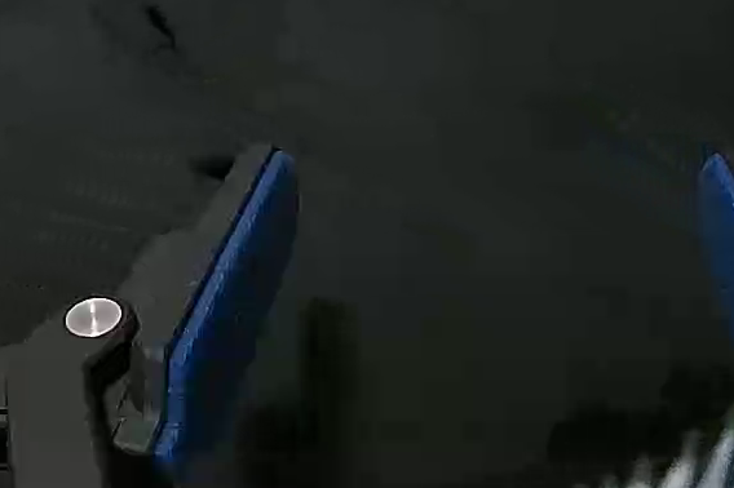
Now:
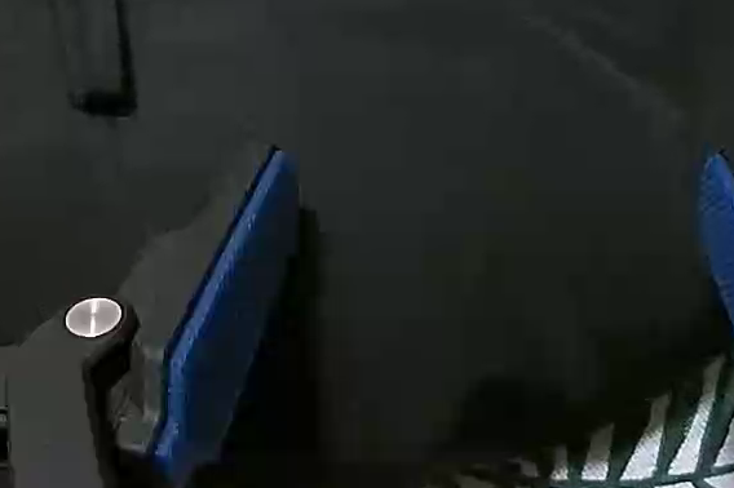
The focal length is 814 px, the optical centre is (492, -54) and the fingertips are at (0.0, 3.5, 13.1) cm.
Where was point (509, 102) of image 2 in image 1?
[542, 157]
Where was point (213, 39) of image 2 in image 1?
[284, 104]
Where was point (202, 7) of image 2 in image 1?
[272, 72]
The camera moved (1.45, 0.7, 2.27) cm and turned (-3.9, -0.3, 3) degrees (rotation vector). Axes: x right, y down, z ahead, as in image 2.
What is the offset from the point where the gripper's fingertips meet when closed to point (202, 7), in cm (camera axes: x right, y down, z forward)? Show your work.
In image 1: (272, 72)
Lens distortion: too large to triangulate
Estimated depth ≈ 16.2 cm
Right of the camera ≈ -6.1 cm
Down from the camera ≈ 1.3 cm
Offset = (right, down, depth) − fingertips = (-6.1, 1.3, 16.2) − (0.0, 3.5, 13.1) = (-6.1, -2.2, 3.1) cm
Is that point where the fingertips would close? no
